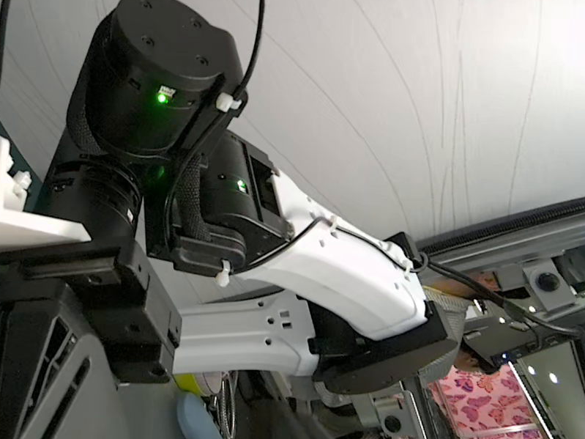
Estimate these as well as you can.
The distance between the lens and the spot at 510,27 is 26.1 inches.
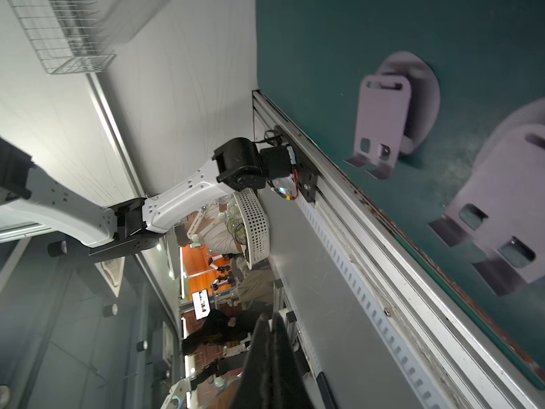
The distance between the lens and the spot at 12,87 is 18.6 inches.
